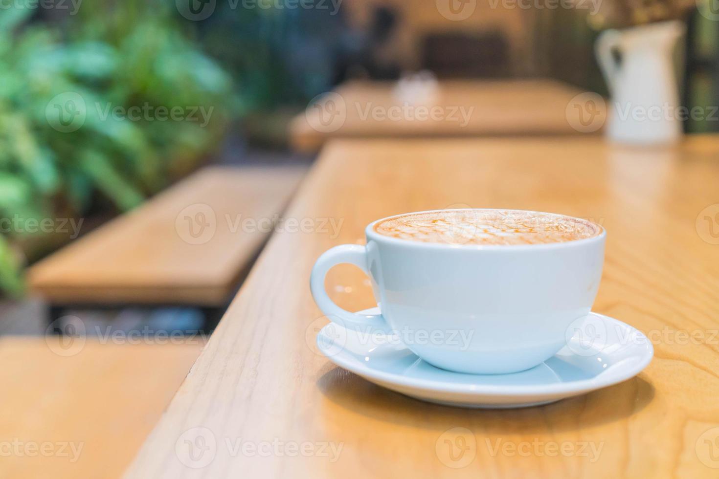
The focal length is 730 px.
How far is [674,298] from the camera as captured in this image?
556 millimetres

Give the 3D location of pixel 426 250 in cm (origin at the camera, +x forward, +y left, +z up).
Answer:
(36, -3, -1)

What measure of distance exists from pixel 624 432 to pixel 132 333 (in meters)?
2.23

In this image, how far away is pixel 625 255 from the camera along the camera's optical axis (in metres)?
0.68

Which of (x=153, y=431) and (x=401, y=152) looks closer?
(x=153, y=431)

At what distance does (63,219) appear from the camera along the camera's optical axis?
3.64 metres

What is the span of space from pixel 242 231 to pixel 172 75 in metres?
2.63

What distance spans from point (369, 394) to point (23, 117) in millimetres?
3138

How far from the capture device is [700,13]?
2.59 meters

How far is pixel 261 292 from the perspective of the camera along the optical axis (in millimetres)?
582

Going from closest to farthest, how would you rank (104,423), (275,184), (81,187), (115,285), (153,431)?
(153,431) → (104,423) → (115,285) → (275,184) → (81,187)

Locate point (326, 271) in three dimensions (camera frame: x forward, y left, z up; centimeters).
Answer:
(42, 2, -2)

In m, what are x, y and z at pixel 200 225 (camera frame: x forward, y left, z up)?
(1.84, 0.40, 0.04)

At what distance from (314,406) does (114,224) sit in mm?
1623

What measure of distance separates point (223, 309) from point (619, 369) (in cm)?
132

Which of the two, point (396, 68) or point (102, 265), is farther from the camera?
point (396, 68)

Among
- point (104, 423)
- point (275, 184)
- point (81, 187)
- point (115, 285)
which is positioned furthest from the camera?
point (81, 187)

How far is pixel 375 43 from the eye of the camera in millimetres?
5215

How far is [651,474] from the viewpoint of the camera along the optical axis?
31 cm

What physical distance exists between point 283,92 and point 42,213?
2.70 m

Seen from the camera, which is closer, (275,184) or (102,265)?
(102,265)

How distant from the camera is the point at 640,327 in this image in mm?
494

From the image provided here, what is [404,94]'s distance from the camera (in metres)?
3.18
